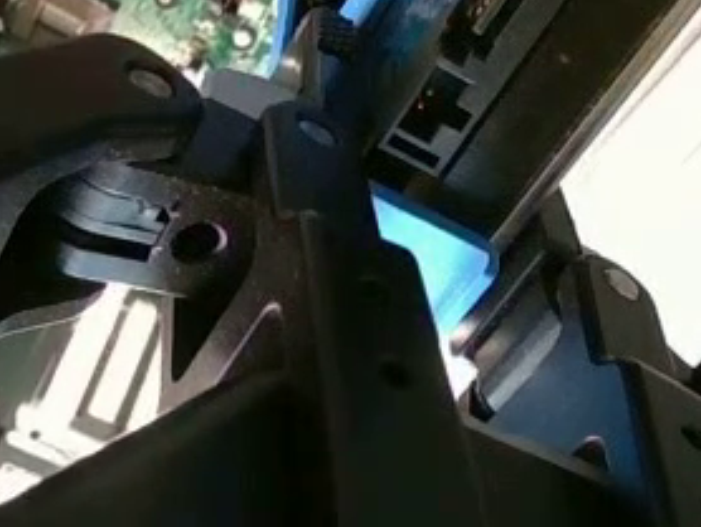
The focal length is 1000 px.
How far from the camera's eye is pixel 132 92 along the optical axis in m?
0.105

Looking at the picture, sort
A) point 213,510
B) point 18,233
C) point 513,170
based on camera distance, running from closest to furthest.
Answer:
1. point 213,510
2. point 18,233
3. point 513,170

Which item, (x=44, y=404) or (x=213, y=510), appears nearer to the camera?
(x=213, y=510)

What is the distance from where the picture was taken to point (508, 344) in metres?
0.133

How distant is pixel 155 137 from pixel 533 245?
0.057 m

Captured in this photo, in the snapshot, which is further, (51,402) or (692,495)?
(51,402)

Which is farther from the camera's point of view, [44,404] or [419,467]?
[44,404]

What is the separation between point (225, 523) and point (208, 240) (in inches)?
1.88

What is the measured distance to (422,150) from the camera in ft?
0.441

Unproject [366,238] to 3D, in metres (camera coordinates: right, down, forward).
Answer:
(0.002, -0.003, 0.100)

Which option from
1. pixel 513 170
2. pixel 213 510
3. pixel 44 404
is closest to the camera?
pixel 213 510

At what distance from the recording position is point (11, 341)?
48.5cm

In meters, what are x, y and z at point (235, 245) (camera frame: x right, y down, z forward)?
(-0.013, -0.002, 0.114)

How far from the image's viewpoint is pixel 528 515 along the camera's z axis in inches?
3.41

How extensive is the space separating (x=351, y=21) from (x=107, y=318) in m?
0.412

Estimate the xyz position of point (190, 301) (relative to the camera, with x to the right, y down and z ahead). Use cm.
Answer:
(-1.8, 0.4, 11.6)

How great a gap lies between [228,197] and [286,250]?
1.7cm

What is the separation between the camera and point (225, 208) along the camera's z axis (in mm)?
111

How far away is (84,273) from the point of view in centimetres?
10.9

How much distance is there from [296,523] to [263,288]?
0.030 meters

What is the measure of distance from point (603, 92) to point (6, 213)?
74 millimetres

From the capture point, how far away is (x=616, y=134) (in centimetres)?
49.4

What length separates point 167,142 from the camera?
10.7 cm
